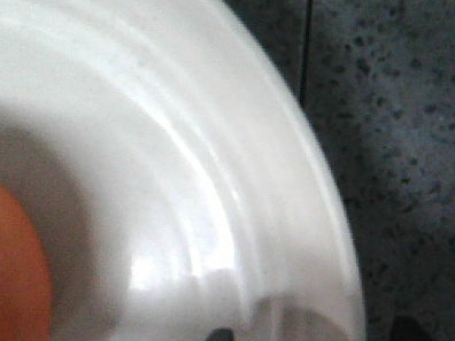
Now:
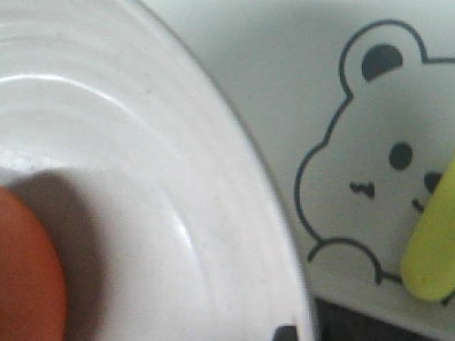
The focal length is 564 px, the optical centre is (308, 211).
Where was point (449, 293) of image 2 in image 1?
out of view
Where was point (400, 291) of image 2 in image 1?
out of view
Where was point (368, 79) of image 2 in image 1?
out of view
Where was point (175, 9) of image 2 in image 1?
out of view
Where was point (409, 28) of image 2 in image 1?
out of view
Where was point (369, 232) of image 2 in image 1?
out of view
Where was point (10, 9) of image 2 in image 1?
out of view
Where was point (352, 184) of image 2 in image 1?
out of view
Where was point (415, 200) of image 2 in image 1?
out of view
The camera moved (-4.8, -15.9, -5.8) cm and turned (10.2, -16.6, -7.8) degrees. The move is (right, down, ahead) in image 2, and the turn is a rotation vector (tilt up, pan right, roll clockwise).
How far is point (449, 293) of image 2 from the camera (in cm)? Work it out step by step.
Match in image 1: out of view, so can't triangulate
Depth by eye ~ 20.8 cm
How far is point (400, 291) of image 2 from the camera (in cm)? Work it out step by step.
Match in image 1: out of view, so can't triangulate
Depth by eye ~ 21.5 cm
